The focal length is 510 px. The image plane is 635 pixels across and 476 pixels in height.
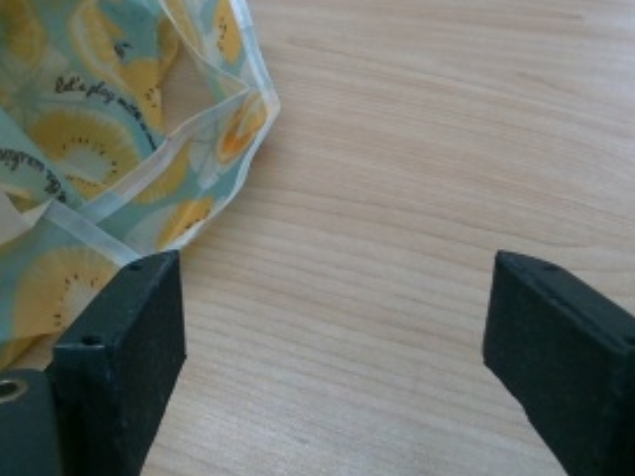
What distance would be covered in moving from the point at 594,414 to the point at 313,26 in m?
0.25

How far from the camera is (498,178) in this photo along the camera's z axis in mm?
206

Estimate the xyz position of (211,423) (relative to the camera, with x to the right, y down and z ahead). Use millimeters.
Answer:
(-32, 56, 151)

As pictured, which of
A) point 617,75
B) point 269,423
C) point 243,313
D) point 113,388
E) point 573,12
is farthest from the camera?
point 573,12

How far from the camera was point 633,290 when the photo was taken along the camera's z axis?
6.86 inches

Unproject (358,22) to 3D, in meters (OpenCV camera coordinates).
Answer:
(0.022, -0.117, 0.278)

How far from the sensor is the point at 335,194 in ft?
0.67

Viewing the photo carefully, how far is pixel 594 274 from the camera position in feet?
0.59

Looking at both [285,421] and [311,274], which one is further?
[311,274]

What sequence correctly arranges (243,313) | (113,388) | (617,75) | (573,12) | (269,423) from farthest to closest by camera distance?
(573,12) > (617,75) > (243,313) > (269,423) > (113,388)

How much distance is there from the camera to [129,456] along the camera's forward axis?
6.9 cm

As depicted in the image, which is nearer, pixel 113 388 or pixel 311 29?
pixel 113 388

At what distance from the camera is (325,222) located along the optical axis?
196 millimetres

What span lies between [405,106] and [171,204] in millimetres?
114

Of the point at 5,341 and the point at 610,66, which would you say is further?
the point at 610,66

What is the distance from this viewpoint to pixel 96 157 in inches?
8.25

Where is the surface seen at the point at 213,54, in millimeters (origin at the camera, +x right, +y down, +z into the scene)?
(-47, -82, 227)

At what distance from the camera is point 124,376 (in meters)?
0.07

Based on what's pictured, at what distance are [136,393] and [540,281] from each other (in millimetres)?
68

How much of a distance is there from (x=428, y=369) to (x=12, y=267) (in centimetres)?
13.5

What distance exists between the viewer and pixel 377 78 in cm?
24.8

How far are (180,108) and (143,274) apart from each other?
0.17m
